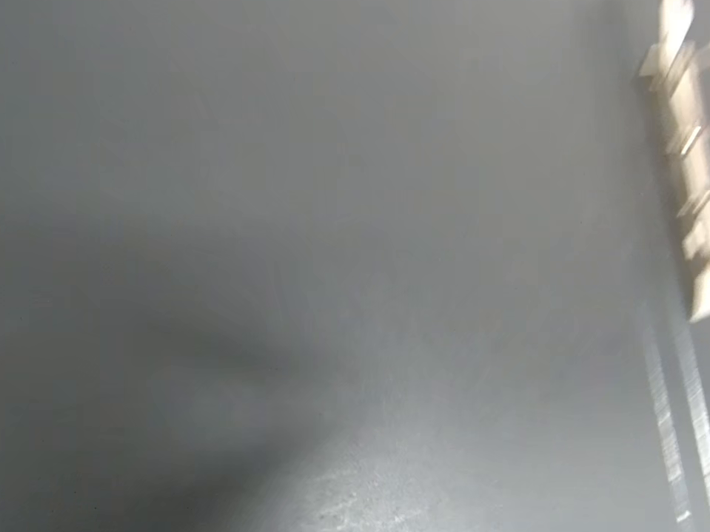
**For the log: distance between the surface at (559, 462) and the surface at (34, 83)?
A) 188 mm
B) 354 mm**
A)

**What distance separates the surface at (34, 83) from the camera?
A) 405 mm
B) 64 mm
C) 219 mm
D) 118 mm**
D)

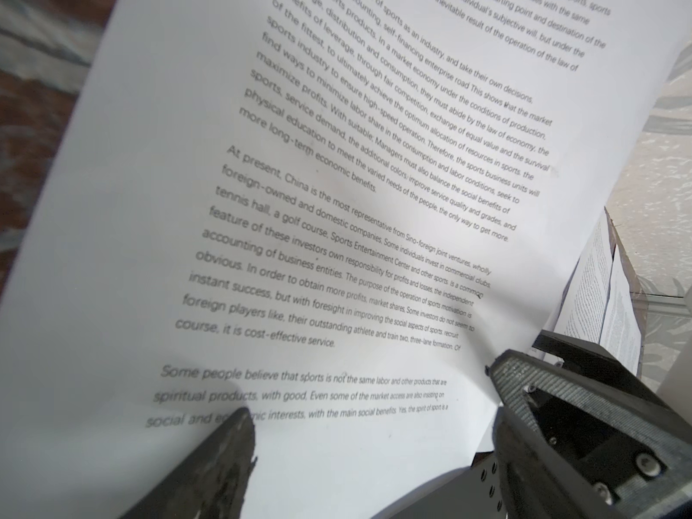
**For the log: distance between the surface at (515, 271) and the surface at (298, 367)?
A) 146 mm
B) 257 mm**
A)

**What distance separates the surface at (298, 367) from the camera?
A) 113 mm
B) 202 mm**
A)

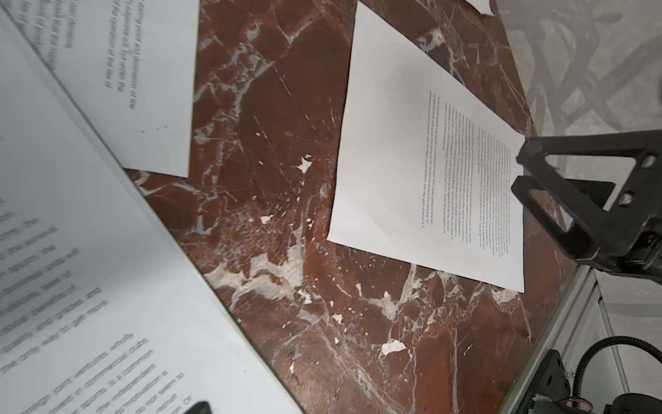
**For the log: distance between the surface at (566, 191) and the surface at (518, 261)?
A) 445 mm
B) 248 mm**
B)

**What distance separates the surface at (566, 191) from the camera?
A) 175 mm
B) 113 mm
C) 73 mm**
A)

